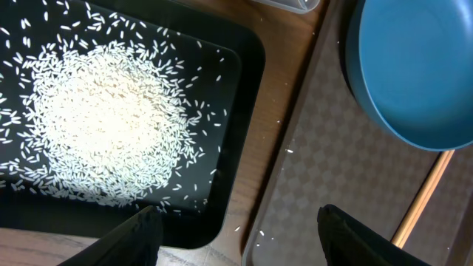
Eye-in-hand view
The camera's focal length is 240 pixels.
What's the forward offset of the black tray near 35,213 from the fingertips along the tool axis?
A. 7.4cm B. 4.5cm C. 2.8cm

A

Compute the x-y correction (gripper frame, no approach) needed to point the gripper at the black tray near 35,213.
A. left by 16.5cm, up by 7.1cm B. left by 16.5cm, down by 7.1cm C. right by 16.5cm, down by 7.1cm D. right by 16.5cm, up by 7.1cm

B

